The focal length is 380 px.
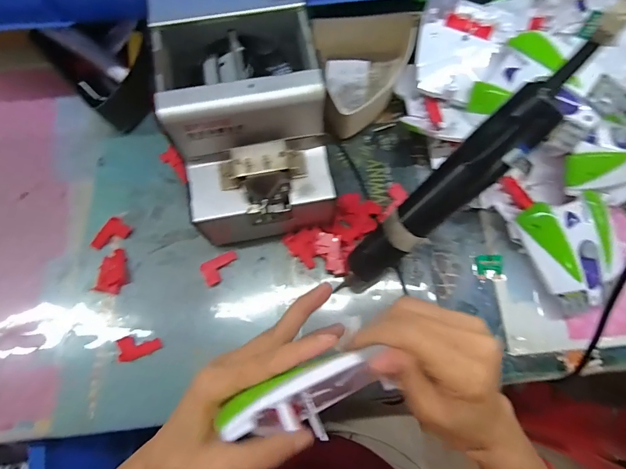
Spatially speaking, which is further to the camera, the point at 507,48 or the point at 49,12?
the point at 507,48

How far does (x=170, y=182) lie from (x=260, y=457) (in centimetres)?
29.1

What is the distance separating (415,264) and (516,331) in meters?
0.12

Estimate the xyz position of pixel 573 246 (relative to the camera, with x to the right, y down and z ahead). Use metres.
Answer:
(0.241, 0.011, 0.351)

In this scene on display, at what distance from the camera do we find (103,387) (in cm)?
35.3

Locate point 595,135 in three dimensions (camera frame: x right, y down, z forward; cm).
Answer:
(26.2, -9.1, 35.4)

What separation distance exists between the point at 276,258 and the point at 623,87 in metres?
0.35

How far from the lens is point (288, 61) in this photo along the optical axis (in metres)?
0.37

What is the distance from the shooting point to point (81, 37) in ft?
1.31

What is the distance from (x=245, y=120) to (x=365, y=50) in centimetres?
25.4

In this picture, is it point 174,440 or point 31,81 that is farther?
point 31,81

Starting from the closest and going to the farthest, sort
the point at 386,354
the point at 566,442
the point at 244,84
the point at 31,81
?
the point at 386,354
the point at 244,84
the point at 31,81
the point at 566,442

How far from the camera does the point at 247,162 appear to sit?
1.010 ft

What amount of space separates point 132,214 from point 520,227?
0.39 m

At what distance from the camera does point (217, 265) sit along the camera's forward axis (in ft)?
1.27

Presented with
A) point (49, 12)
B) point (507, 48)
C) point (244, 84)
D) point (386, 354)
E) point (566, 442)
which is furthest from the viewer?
point (566, 442)

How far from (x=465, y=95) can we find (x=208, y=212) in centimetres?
27.7

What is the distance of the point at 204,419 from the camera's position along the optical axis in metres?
0.22

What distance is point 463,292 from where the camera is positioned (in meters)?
0.38

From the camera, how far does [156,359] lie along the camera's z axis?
365 mm

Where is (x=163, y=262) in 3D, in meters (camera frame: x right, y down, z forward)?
(-0.153, 0.028, 0.394)

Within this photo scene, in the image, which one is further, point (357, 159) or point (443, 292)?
point (357, 159)

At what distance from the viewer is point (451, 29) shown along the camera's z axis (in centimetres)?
38.2
